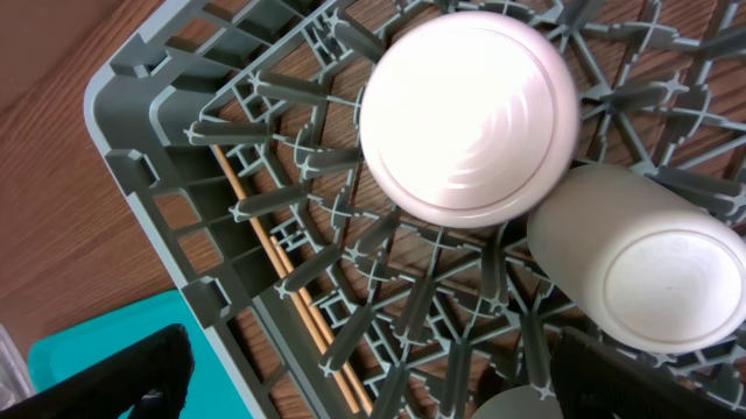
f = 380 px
Q1. Dragging the white cup to the right in the image: away from the centre or toward the centre?
A1. away from the centre

Q2. A vertical line starts at the photo's centre and slides sideways. To reach a side edge without ever crossing the white cup, which way should it slide, left or right?
A2. left

